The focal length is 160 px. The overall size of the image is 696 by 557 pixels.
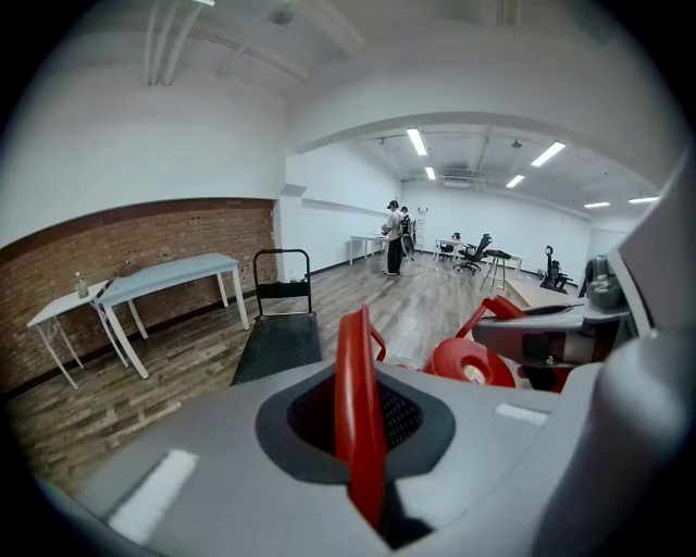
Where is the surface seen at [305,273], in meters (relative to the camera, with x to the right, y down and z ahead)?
(-0.772, -0.101, 2.966)

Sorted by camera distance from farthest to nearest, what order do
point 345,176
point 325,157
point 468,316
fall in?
1. point 345,176
2. point 325,157
3. point 468,316

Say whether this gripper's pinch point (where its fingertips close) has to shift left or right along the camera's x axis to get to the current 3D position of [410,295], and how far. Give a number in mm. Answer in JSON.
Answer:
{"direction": "right", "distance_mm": 1002}

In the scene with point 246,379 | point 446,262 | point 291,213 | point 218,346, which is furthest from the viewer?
point 446,262

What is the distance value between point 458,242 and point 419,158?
2.873 metres

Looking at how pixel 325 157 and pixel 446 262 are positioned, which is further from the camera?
pixel 446 262

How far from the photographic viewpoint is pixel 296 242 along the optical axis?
2.515 m

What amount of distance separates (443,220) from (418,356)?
6155 mm

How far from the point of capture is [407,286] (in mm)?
2829

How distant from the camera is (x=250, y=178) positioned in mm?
1728

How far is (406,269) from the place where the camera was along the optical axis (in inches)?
153.71

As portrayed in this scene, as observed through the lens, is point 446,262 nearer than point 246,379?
No

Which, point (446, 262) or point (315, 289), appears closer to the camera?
point (315, 289)

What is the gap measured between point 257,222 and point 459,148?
5212 millimetres

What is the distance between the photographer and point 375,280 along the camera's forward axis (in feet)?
10.218

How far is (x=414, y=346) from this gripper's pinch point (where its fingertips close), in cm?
156.5

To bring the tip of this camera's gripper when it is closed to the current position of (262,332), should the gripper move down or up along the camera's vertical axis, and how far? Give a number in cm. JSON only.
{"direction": "down", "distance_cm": 40.3}

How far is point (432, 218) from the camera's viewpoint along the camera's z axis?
231.80 inches

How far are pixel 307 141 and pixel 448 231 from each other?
5942mm

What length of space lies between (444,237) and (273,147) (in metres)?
6.303

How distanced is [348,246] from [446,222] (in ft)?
14.240

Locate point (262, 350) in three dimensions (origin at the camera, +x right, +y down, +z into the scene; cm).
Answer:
(-62.3, 53.2, 107.7)

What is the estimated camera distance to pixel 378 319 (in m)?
1.857

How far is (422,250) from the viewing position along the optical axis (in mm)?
6440

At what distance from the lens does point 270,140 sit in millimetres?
1740

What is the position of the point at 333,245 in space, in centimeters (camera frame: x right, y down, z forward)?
(-30.2, -75.6, 359.8)

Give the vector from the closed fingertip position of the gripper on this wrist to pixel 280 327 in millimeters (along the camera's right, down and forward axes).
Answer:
(-596, 379, 1242)
